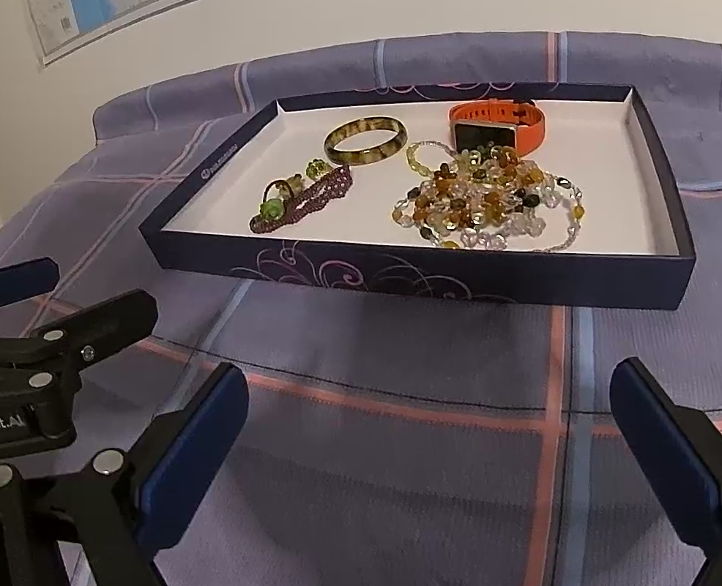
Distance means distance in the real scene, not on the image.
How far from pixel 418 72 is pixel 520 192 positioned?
0.772 feet

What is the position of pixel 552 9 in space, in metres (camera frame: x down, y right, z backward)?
(-0.254, 0.167, -0.319)

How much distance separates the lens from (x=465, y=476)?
0.144 meters

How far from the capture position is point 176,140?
0.430 meters

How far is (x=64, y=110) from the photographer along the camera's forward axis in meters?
0.645

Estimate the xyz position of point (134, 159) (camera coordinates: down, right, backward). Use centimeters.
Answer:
(-13.6, -25.3, -43.2)

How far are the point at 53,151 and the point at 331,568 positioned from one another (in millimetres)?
956

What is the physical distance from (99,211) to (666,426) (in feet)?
1.419

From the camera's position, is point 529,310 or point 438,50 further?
point 438,50

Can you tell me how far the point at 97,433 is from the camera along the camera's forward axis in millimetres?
192

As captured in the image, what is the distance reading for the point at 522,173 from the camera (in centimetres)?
22.0

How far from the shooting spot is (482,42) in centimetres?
35.1

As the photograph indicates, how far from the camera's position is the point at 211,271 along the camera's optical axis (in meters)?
0.258

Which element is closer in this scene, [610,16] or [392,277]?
[392,277]

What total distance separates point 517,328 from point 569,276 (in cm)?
3.1

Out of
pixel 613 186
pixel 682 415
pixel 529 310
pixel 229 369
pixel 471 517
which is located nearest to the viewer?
pixel 682 415

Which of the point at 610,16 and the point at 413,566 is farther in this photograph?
the point at 610,16

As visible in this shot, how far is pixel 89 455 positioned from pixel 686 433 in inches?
9.25

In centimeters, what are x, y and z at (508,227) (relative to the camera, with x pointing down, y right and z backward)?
(-3.2, 7.2, -21.1)

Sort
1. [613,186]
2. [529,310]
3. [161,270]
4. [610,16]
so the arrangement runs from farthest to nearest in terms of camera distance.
[610,16] > [161,270] > [613,186] > [529,310]

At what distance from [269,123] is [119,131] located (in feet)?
1.191

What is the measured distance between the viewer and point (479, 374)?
17.1 centimetres

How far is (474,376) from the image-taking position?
0.171 m
